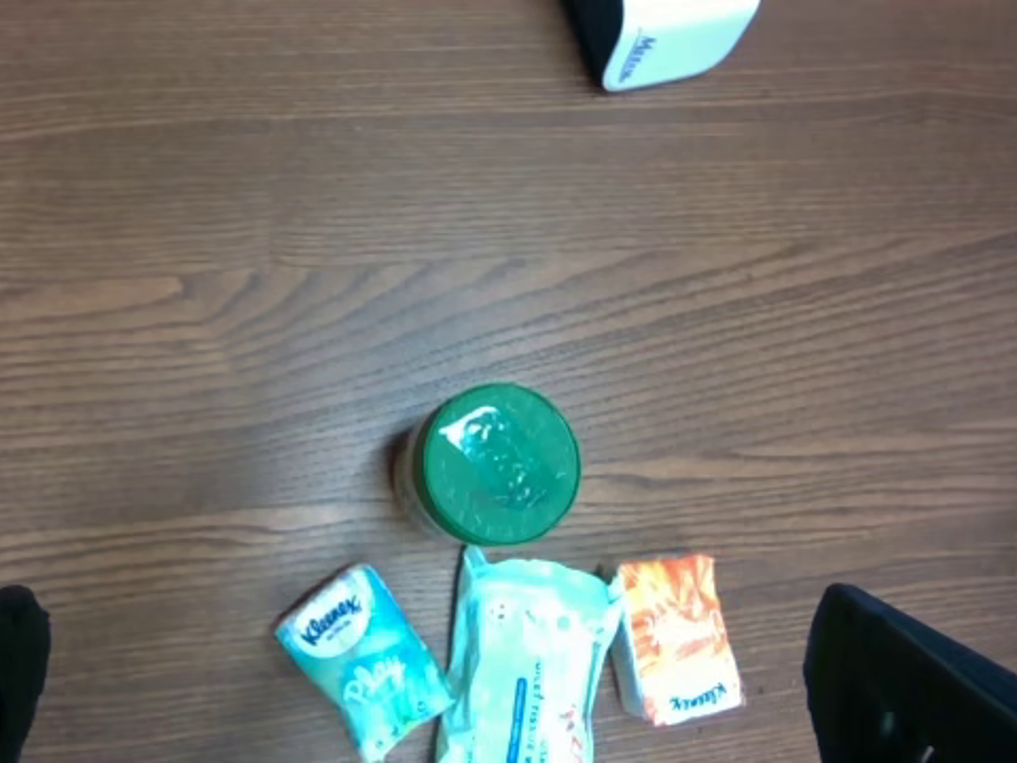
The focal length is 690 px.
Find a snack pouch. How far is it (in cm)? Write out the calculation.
Pixel: (539, 613)
Endpoints: (451, 654), (598, 673)
Span in pixels = √((598 - 451)² + (673 - 654)²) = 148 px
Physical span ≈ 6.8 cm
Depth = focal length · physical span / span in pixels = 690 · 6.8 / 148 = 31.7 cm
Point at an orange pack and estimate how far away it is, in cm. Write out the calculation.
Pixel: (674, 666)
Endpoints: (652, 563), (686, 718)
Span in pixels = √((686 - 652)² + (718 - 563)²) = 159 px
Physical span ≈ 7.2 cm
Depth = focal length · physical span / span in pixels = 690 · 7.2 / 159 = 31.2 cm
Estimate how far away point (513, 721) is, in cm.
31.0
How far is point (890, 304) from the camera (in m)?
0.416
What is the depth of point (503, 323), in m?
0.376
